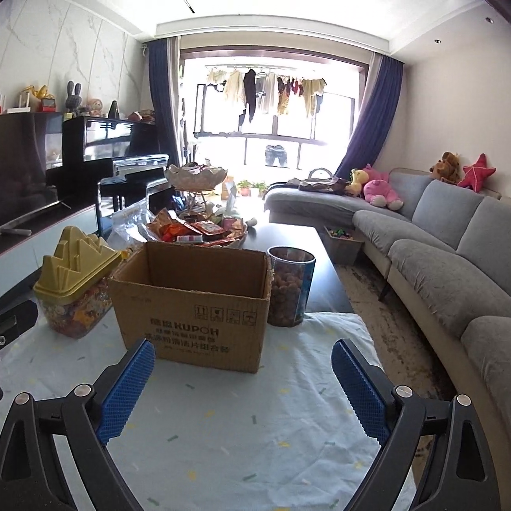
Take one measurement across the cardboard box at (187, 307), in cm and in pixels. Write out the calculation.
True size ≈ 20.2 cm
Edge pixels: (181, 362), (194, 245)
Apparent size = √((194 - 181)² + (362 - 245)²) = 118 px
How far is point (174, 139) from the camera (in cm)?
235.7
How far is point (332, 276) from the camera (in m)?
0.69
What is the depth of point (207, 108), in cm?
352.0
